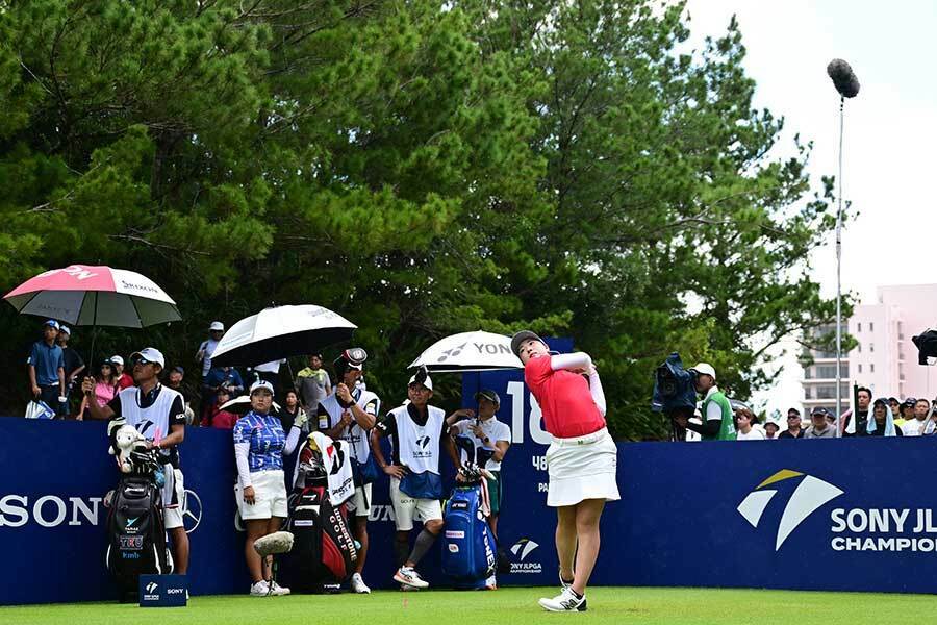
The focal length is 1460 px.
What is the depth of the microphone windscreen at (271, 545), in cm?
1211.7
